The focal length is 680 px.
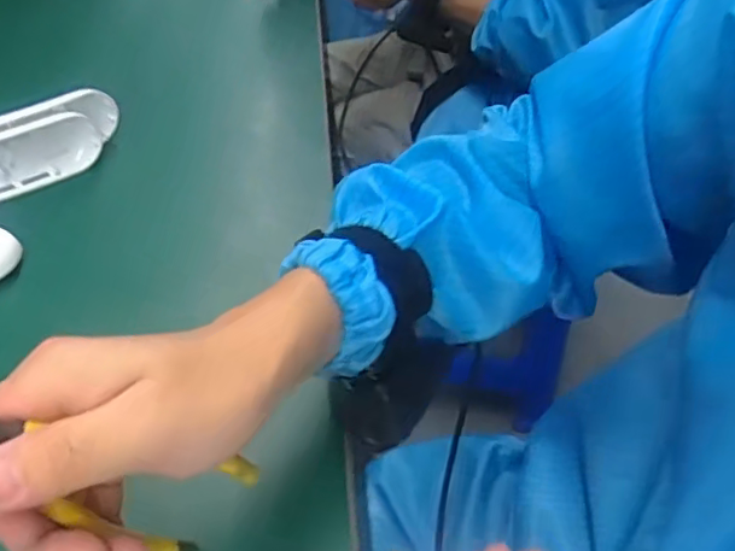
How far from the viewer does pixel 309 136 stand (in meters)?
1.106

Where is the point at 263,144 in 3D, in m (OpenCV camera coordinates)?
(-0.175, -0.215, 1.100)

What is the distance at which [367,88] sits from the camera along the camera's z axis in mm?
1026

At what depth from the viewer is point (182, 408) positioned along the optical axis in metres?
0.219

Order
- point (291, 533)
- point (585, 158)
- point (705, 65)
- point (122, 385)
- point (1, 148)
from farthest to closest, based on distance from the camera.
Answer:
point (1, 148)
point (291, 533)
point (585, 158)
point (705, 65)
point (122, 385)

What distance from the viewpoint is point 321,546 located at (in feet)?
1.215

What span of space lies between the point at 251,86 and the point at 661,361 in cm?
75.2

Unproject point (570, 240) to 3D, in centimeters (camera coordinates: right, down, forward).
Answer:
(9.9, -1.8, 36.3)

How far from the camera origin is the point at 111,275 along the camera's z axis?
506mm

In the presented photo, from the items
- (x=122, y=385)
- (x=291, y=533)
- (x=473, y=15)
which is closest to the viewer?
(x=122, y=385)

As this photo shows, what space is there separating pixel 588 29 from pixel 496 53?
9.2 cm

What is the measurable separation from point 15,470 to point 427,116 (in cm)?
82.2

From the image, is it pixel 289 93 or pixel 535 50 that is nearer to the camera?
pixel 535 50

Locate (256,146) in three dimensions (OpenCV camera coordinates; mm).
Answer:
(-187, -211, 1099)

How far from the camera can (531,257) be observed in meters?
0.346

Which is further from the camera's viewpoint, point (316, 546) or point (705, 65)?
point (316, 546)

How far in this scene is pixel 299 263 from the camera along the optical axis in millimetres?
306

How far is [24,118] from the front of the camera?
49.2 cm

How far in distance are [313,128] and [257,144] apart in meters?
0.094

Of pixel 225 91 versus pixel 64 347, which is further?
pixel 225 91

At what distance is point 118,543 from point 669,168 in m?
0.271

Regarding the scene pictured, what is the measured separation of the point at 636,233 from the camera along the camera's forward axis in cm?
34.5

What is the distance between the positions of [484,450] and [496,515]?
51 millimetres
